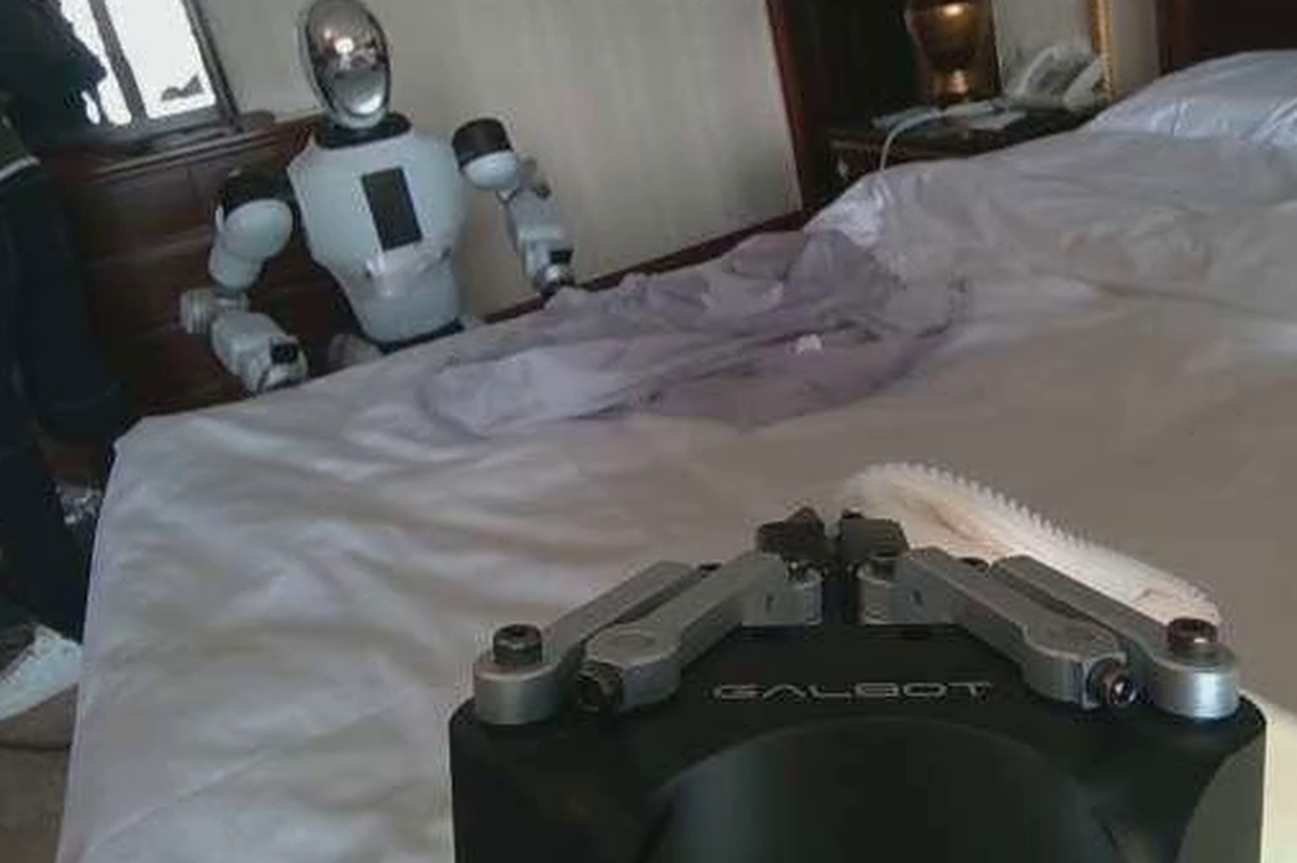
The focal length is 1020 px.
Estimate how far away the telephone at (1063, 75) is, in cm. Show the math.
Actual size: about 21.1 cm
Opposite edges: (1008, 75), (1103, 75)
Size in pixels = 1103 - 1008 = 95 px
Depth = focal length * actual size / size in pixels = 1020 * 21.1 / 95 = 226.5 cm
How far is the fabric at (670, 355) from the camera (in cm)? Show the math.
Actual size: about 62.8 cm
Opposite edges: (440, 418), (946, 280)
Size in pixels = sqrt((946 - 440)^2 + (418 - 280)^2) = 524 px
Depth = focal length * actual size / size in pixels = 1020 * 62.8 / 524 = 122.2 cm
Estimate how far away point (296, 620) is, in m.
0.800
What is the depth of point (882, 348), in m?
1.037
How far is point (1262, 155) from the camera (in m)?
1.412
